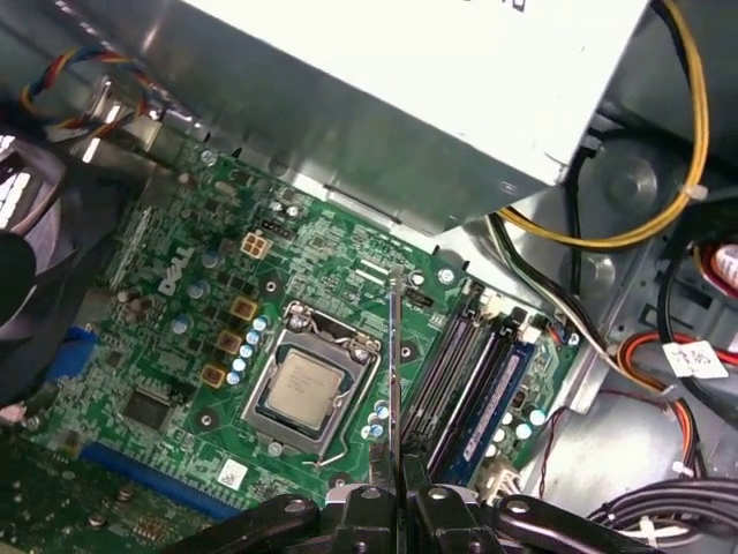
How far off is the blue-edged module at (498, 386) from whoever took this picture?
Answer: 0.215 metres, roughly.
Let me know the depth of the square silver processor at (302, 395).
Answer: Roughly 0.224 metres.
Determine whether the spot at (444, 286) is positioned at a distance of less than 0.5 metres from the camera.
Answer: Yes.
